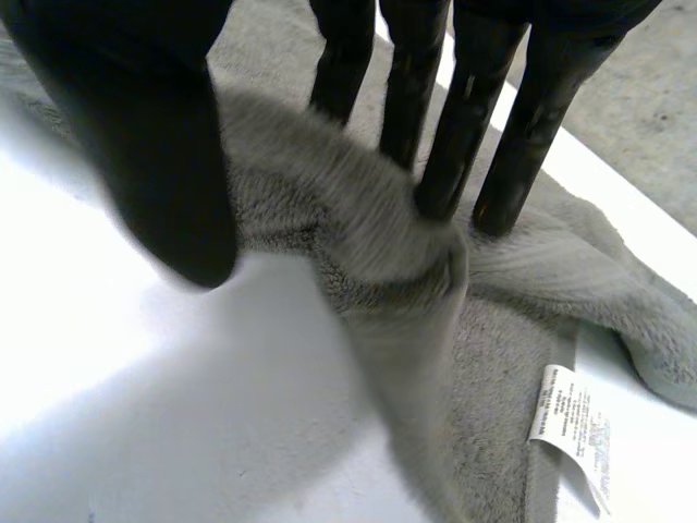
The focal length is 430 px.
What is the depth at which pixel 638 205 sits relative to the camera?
1.653ft

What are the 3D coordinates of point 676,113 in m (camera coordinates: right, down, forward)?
(0.395, -0.171, 0.505)

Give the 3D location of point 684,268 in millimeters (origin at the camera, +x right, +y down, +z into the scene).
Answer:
(361, 11, 451)

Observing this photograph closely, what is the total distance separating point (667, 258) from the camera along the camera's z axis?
0.45 metres

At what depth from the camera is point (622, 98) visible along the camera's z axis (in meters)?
0.54

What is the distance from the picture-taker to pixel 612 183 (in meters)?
0.51

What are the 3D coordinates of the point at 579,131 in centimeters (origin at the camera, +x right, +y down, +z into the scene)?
(31.9, -17.2, 57.7)

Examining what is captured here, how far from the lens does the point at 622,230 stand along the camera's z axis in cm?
43.7

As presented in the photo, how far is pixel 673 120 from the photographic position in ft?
1.67

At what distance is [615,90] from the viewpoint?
0.54 metres

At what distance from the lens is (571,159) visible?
49.4cm

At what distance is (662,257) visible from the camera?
1.466ft
